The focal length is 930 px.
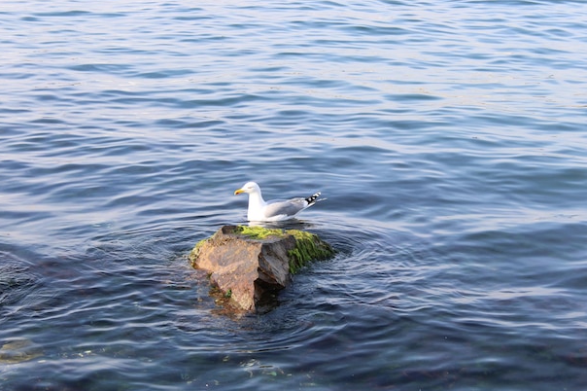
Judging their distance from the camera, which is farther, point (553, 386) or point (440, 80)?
point (440, 80)

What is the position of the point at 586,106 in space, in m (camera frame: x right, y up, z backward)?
(5.72, 1.74, -18.13)

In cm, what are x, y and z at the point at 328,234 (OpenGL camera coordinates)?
(43, -49, -1151)

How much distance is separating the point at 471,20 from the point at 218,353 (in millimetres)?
21253

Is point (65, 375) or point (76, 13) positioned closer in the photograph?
point (65, 375)

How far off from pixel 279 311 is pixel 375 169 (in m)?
5.93

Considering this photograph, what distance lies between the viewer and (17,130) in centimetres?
1604

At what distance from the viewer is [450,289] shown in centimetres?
980

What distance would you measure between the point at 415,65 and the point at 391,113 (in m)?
4.10

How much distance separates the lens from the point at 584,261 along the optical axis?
10.8 m

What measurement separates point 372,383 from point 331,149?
8130mm

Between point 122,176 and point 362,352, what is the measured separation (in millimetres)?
6667

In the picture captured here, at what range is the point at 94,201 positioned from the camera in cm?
1268

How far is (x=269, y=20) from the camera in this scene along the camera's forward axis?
2690 centimetres

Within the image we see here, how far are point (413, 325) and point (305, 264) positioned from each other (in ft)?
5.60

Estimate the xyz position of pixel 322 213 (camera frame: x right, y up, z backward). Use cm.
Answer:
(39, -24, -1256)

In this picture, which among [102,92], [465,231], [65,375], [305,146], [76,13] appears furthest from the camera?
[76,13]

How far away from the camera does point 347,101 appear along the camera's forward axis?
60.2 ft

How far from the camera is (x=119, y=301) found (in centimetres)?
918

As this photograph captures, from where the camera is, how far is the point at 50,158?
1459cm

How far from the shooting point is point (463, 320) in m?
8.98

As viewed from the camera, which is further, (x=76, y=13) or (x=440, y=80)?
(x=76, y=13)

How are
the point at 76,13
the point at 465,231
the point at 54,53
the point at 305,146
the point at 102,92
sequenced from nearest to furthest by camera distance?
1. the point at 465,231
2. the point at 305,146
3. the point at 102,92
4. the point at 54,53
5. the point at 76,13
